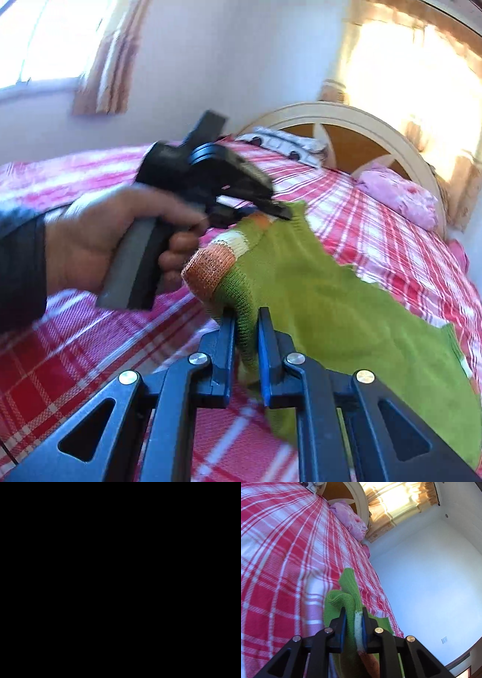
what is distance of the white wall at 434,578 to the camera
In centimetres, please. Return JSON.
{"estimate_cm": 138.0}
Figure out the depth difference between the pink pillow at 351,519 and the closer point at 346,672
In centimetres, please. Return JSON.
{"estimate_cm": 101.4}
Relative to the camera, is the point at 324,501 nearer than the point at 268,546? Return JSON.
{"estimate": false}
